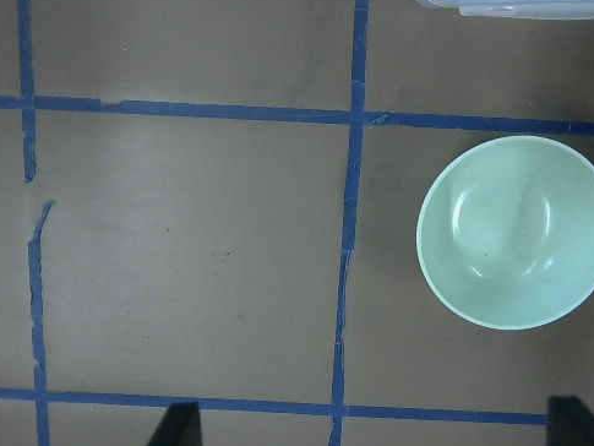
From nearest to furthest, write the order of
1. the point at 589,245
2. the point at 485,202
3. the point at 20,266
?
the point at 589,245, the point at 485,202, the point at 20,266

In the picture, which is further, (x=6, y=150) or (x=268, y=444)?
(x=268, y=444)

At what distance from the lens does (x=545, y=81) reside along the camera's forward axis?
1.337 ft

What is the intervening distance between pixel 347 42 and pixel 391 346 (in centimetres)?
24.0

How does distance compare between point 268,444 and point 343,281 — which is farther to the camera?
point 268,444

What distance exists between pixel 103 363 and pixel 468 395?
0.301 metres

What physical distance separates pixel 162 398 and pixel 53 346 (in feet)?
0.323

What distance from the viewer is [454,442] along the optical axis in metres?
0.476

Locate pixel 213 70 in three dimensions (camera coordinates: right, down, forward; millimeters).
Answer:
(-61, -112, 421)

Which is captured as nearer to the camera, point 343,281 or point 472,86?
point 472,86

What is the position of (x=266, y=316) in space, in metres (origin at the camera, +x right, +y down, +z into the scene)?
(-0.024, 0.075, 0.461)

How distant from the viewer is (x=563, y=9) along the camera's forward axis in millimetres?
332

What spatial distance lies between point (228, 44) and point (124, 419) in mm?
318

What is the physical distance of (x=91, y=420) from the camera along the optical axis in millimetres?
492

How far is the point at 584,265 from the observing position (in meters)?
0.394

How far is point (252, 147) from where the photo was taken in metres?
0.432

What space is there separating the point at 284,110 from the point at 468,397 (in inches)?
10.86

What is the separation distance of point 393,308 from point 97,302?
237 mm

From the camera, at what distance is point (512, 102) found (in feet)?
1.353

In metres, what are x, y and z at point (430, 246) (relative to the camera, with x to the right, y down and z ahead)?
(0.096, 0.017, 0.408)

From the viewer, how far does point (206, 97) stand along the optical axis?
426mm

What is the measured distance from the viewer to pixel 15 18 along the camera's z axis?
42.1 cm

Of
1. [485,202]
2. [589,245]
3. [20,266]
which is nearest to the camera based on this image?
[589,245]
